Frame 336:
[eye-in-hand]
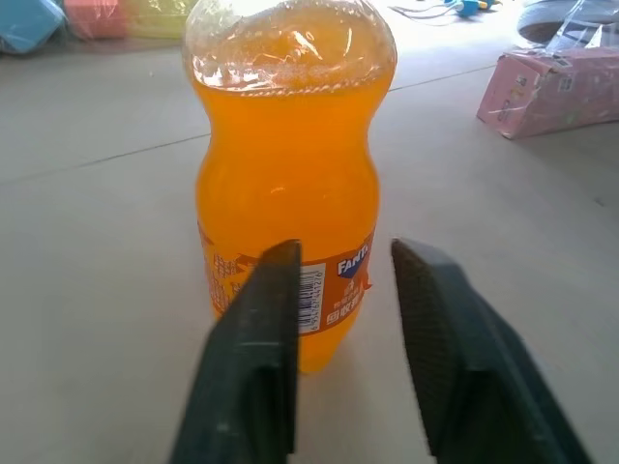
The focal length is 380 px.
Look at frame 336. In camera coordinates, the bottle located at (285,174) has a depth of 110 millimeters.
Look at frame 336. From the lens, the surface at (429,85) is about 403 millimeters away.
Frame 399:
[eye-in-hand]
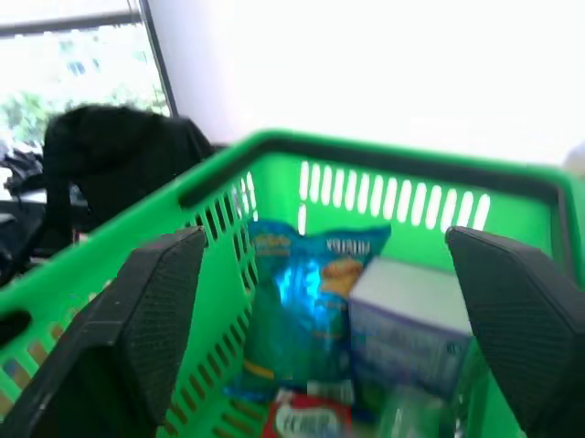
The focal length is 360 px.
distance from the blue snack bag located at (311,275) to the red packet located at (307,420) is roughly 119 millimeters
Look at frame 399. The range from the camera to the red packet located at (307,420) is 292 millimeters.
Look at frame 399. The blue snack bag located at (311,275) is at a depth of 322 millimeters.
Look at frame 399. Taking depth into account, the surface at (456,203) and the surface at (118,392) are 289 millimeters apart.
